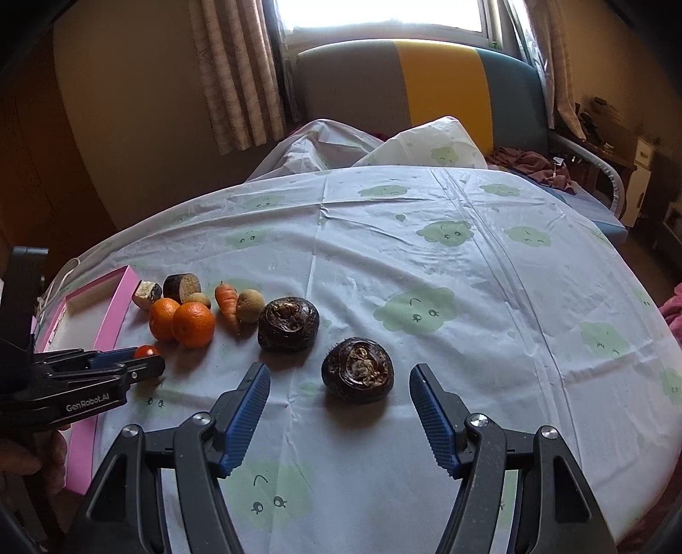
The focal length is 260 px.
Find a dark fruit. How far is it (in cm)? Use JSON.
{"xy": [357, 368], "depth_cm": 15.0}
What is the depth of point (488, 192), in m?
0.316
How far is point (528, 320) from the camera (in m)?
0.174
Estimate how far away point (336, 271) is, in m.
0.245
